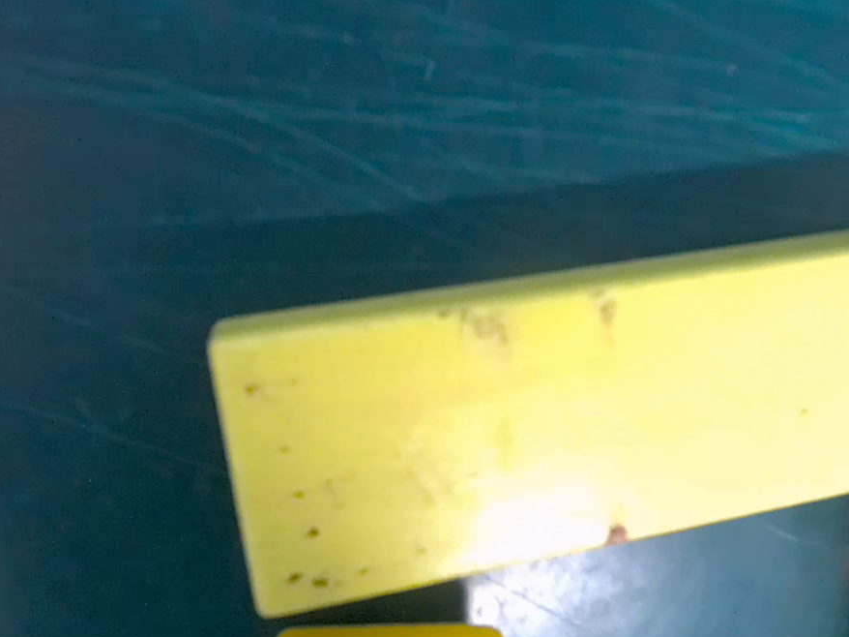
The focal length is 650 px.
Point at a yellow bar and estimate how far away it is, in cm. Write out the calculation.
Position in the image: (468, 429)
Edge pixels: (592, 268), (637, 538)
Size in pixels = √((637 − 592)² + (538 − 268)²) = 274 px
Actual size ≈ 2.9 cm
Depth = focal length × actual size ÷ size in pixels = 650 × 2.9 ÷ 274 = 6.9 cm
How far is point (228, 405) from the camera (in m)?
0.06
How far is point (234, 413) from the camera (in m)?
0.06
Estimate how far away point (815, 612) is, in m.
0.10
